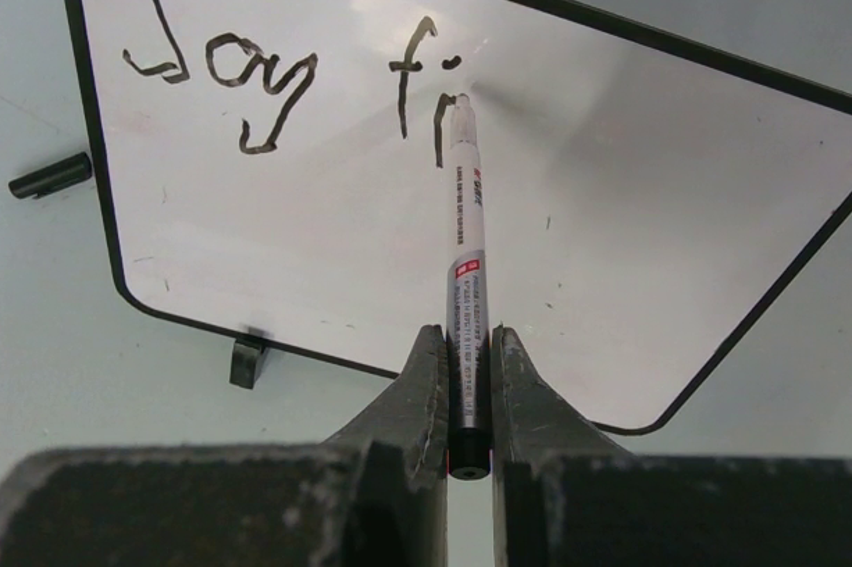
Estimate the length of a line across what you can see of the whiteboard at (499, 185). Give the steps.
Physical span: about 30.7 cm
Opposite edges: (80, 81), (805, 261)
Apparent span = sqrt((805 - 80)^2 + (261 - 81)^2) = 747 px
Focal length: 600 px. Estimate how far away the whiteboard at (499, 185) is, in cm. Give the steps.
Distance from the camera = focal length * physical span / apparent span = 600 * 30.7 / 747 = 24.7 cm
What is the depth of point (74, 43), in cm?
22.4
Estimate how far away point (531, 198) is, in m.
0.252
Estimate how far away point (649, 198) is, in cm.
24.6
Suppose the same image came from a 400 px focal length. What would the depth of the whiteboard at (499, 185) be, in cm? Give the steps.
Distance from the camera = focal length * physical span / apparent span = 400 * 30.7 / 747 = 16.4 cm
